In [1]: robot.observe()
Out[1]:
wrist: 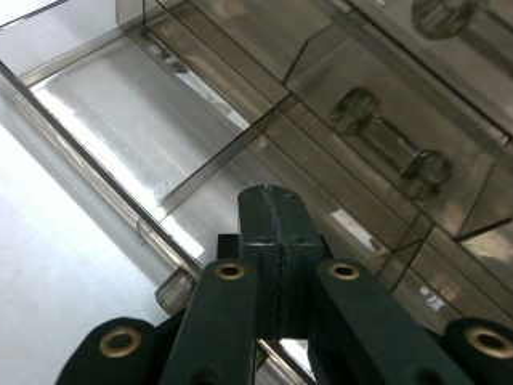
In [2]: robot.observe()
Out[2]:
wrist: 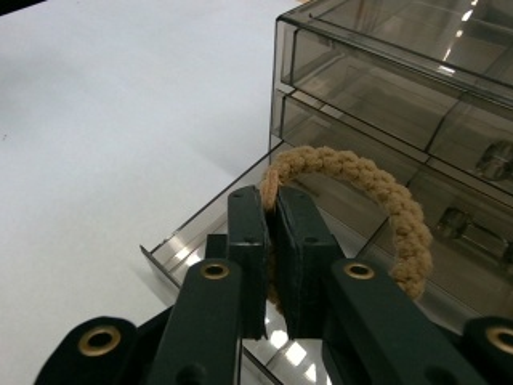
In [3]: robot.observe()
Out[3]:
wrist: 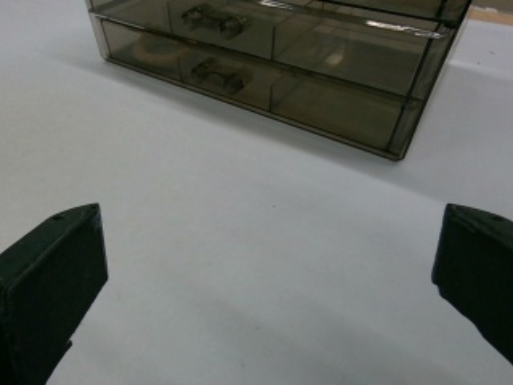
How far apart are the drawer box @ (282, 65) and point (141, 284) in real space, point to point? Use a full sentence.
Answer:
The straight-line distance between the drawer box @ (282, 65) and point (141, 284) is 5.2 in.
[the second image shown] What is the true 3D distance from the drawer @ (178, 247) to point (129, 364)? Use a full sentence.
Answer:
The 3D distance between the drawer @ (178, 247) and point (129, 364) comes to 5.9 in.
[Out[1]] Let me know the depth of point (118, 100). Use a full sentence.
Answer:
Point (118, 100) appears at a camera distance of 5.4 in.
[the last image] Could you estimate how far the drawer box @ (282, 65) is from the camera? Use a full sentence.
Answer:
The distance between the camera and the drawer box @ (282, 65) comes out to 7.5 in.
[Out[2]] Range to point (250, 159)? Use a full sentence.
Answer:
The estimated depth of point (250, 159) from the camera is 9.6 in.
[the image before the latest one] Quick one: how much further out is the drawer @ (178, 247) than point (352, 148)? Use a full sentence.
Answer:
Seen from the camera, the drawer @ (178, 247) lies further off than point (352, 148) by about 1.1 in.
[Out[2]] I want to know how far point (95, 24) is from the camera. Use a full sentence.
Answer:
Along the camera's viewing axis, point (95, 24) is 15.0 in out.
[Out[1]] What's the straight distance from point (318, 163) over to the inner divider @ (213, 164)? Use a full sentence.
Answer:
Between point (318, 163) and the inner divider @ (213, 164), the distance is 1.8 in.
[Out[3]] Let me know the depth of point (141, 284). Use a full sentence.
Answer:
Relative to the camera, point (141, 284) sits at a depth of 5.4 in.
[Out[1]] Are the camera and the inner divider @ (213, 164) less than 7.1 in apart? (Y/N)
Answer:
Y
